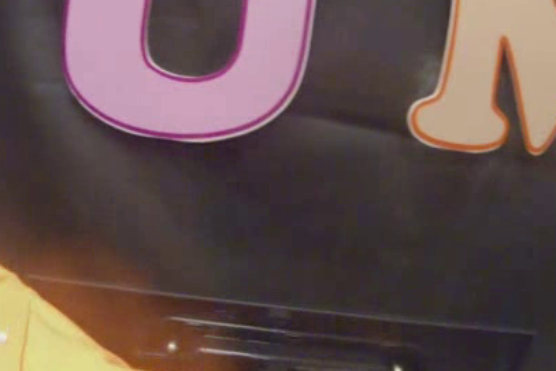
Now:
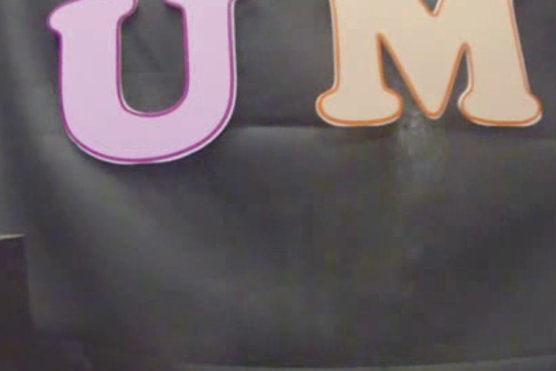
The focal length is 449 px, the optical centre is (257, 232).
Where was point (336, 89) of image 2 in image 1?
[437, 97]
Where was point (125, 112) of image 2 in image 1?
[149, 69]
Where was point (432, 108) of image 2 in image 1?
[536, 142]
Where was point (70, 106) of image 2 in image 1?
[75, 48]
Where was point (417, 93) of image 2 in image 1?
[525, 121]
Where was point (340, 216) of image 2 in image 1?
[394, 247]
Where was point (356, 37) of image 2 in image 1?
[476, 35]
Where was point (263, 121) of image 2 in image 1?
[332, 114]
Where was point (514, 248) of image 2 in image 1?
out of view
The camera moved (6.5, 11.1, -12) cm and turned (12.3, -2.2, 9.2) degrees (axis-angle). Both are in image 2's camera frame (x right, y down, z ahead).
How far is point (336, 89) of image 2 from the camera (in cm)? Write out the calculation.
Same point in image 1: (437, 97)
Lens distortion: too large to triangulate
Depth by eye ≈ 52.3 cm
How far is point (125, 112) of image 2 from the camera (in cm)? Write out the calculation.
Same point in image 1: (149, 69)
Lens distortion: too large to triangulate
Depth by eye ≈ 57.1 cm
